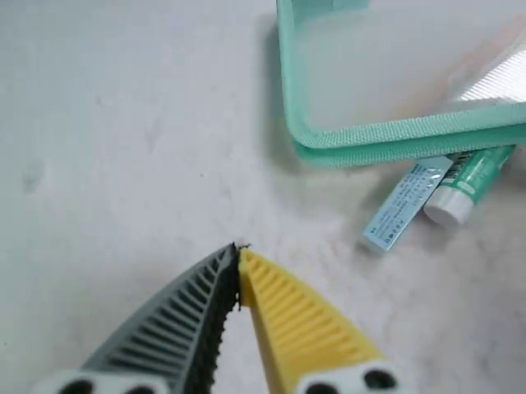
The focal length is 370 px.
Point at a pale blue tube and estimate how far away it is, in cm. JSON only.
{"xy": [403, 208], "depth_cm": 18.0}
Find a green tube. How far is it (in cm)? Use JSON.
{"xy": [462, 187], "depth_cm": 17.6}
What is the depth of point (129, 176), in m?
0.230
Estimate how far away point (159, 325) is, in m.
0.092
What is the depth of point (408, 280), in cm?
18.3
